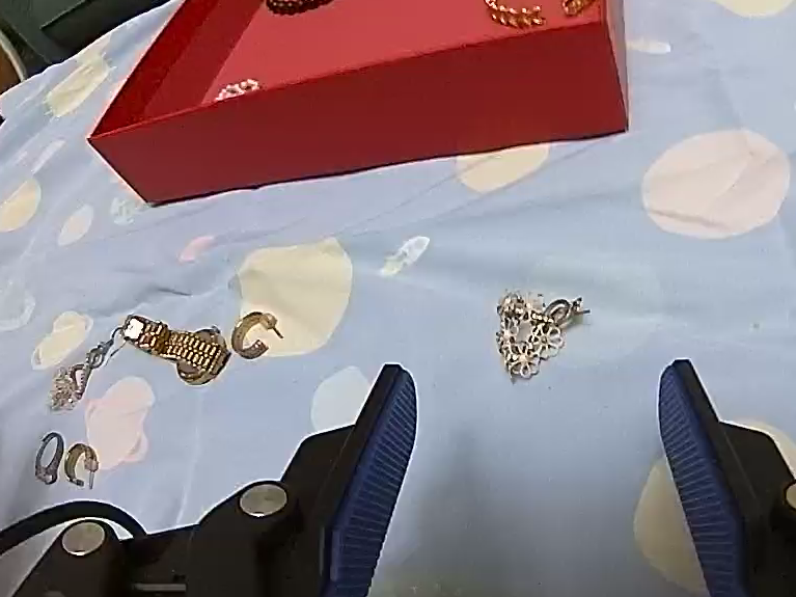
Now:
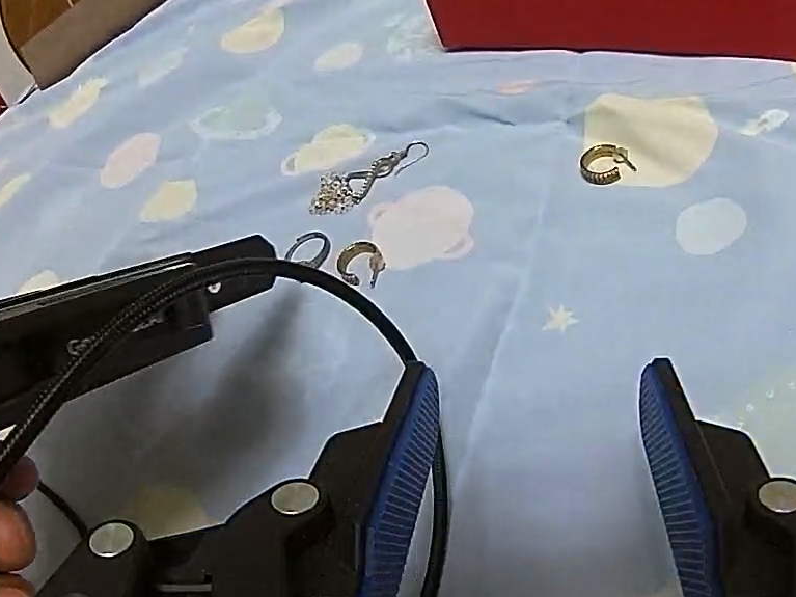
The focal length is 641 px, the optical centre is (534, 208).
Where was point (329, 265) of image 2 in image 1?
[59, 467]
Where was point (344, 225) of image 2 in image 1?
[70, 423]
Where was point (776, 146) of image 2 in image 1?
[415, 287]
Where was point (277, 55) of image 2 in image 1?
[35, 229]
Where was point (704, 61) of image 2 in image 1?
[362, 180]
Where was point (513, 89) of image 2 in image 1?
[192, 251]
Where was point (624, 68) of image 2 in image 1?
[285, 206]
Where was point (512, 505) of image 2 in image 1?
out of view
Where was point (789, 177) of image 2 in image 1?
[424, 327]
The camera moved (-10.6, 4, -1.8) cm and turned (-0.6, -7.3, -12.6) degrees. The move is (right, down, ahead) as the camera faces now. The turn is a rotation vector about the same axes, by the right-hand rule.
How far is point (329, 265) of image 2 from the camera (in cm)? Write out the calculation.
Match in image 1: (59, 467)
Lens distortion: too large to triangulate
Estimated depth ≈ 23.6 cm
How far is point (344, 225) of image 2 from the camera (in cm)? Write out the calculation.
Match in image 1: (70, 423)
Lens distortion: too large to triangulate
Estimated depth ≈ 24.9 cm
